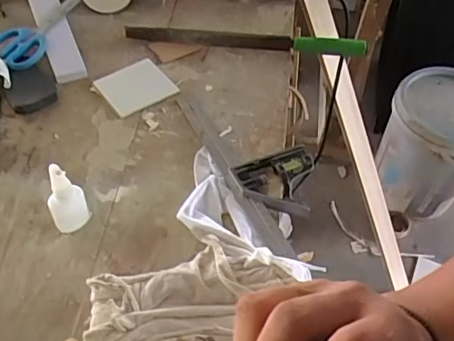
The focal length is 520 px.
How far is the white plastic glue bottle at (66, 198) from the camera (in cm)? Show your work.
Opposite edges: (51, 163), (75, 231)
Actual span ≈ 7.9 cm
Apparent span = √((75 - 51)² + (231 - 163)²) = 72 px
Distance from the camera = focal length × actual span / apparent span = 520 × 7.9 / 72 = 57.1 cm
